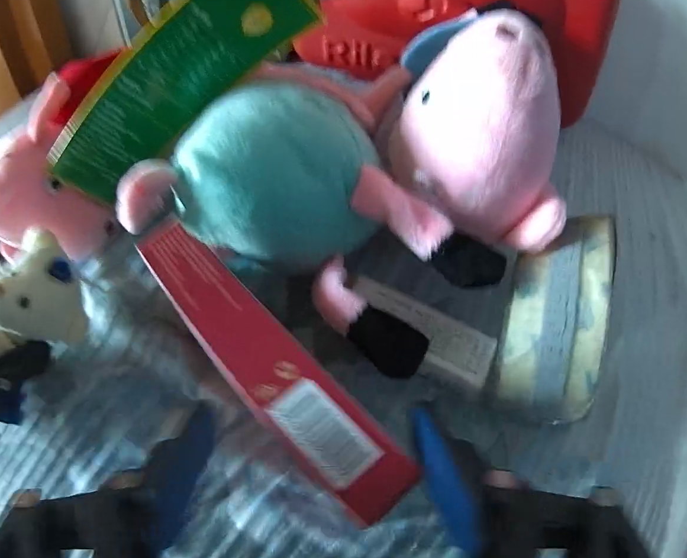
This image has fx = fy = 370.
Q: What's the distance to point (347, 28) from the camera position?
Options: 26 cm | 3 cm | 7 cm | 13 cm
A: 26 cm
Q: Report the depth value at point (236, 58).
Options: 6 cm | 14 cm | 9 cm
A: 14 cm
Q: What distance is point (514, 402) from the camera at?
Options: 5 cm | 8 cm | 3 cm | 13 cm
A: 13 cm
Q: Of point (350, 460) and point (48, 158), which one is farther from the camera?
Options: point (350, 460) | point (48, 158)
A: point (48, 158)
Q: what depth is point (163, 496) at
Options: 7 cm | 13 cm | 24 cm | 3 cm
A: 7 cm
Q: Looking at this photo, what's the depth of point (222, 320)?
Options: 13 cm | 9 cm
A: 13 cm
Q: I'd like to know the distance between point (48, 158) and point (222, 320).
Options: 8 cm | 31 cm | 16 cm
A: 16 cm
